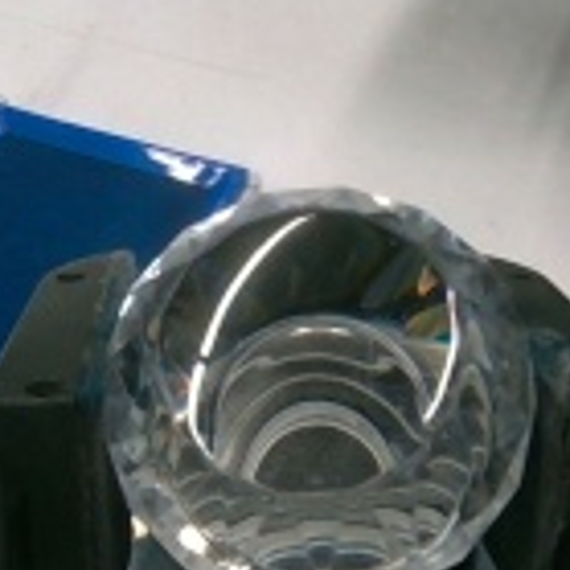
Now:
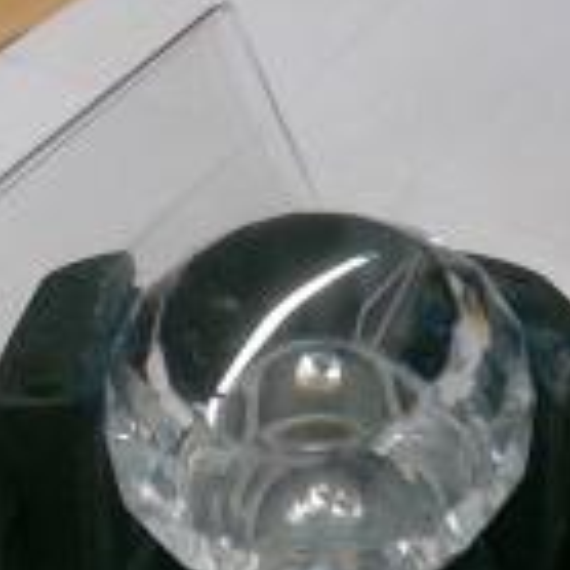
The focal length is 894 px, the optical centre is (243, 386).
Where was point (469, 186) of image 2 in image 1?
[155, 25]
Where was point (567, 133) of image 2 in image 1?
out of view
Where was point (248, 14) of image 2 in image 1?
out of view
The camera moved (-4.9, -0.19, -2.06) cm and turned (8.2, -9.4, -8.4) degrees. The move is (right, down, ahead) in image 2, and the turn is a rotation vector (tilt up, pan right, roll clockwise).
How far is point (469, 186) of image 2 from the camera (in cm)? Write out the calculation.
Same point in image 1: (155, 25)
Lens distortion: small
Corrected for the turn = (155, 25) rotated by (-8.2, 9.4, 8.4) degrees = (345, 168)
Shift in x = 345 − 469 = -124 px
Pixels from centre = 345 − 243 = 102 px
Depth = (focal length × move right − pixels from centre × move ahead) ÷ shift = (894 × (-4.9) − 102 × (-2.06)) ÷ (-124) = (-4380.6 − (-210.12)) ÷ (-124) = -4170.48 ÷ (-124) = 33.6 cm
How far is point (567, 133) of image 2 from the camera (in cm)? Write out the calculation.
Same point in image 1: out of view, so can't triangulate
Depth ≈ 34.6 cm
